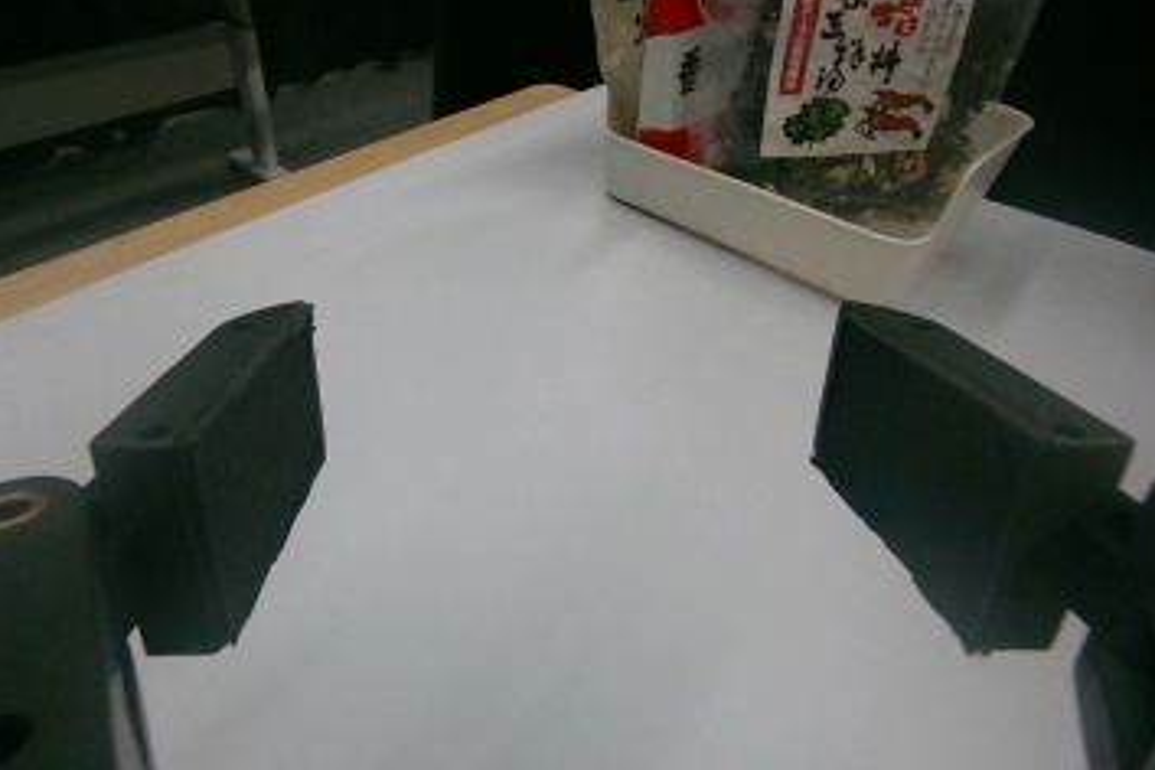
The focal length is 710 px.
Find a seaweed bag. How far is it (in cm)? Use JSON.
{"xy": [820, 86], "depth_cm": 40.8}
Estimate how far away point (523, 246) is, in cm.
45.7
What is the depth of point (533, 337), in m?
0.384
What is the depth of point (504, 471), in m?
0.309
